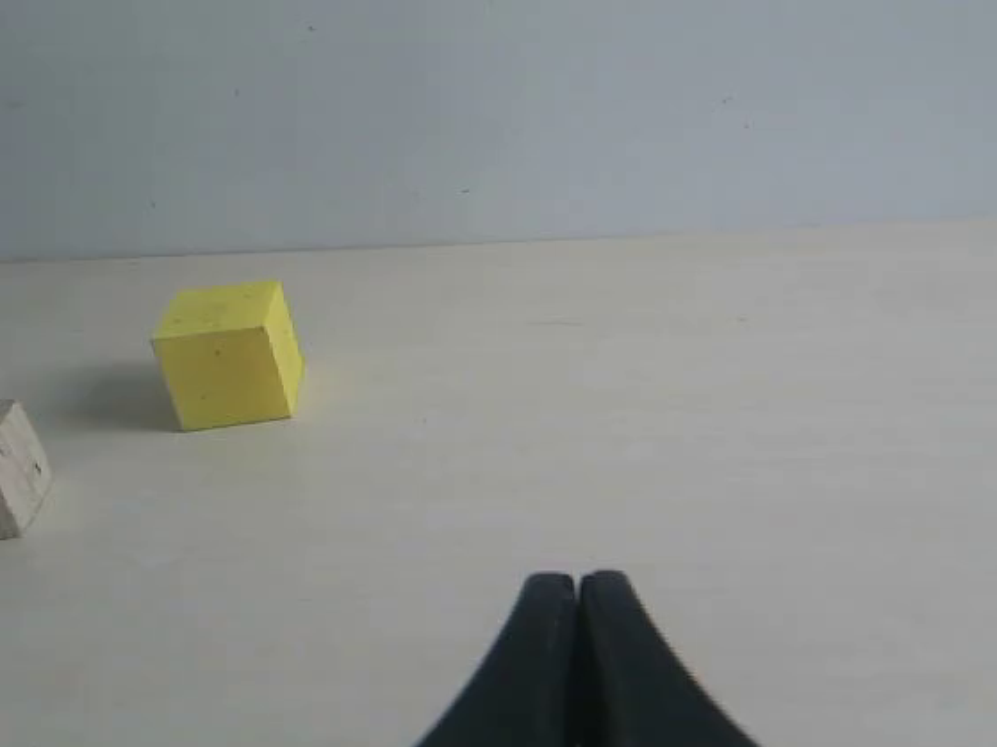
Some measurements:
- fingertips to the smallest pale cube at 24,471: 41.9 cm
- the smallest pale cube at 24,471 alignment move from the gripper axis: 26.7 cm left, 11.7 cm down
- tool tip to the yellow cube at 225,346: 40.3 cm
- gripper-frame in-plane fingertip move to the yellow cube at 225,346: 18.0 cm left, 6.8 cm down
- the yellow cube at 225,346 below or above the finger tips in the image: above
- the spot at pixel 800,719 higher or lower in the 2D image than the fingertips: lower
